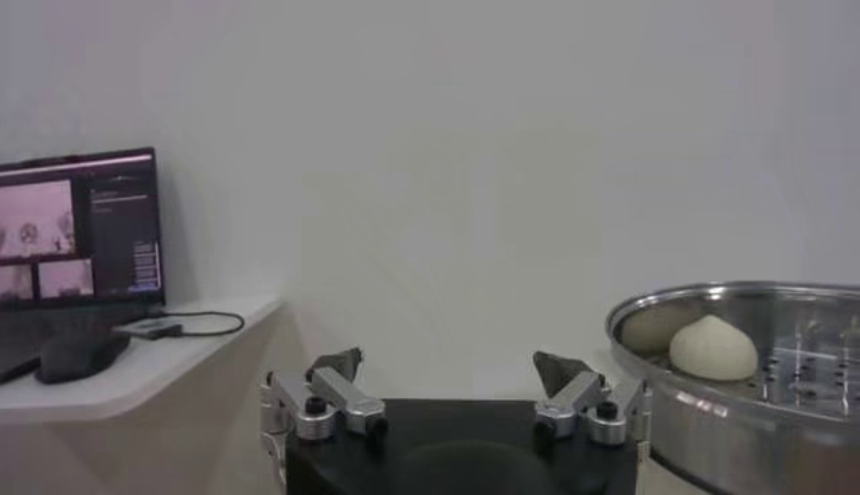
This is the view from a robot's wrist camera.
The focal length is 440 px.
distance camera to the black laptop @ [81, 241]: 28 inches
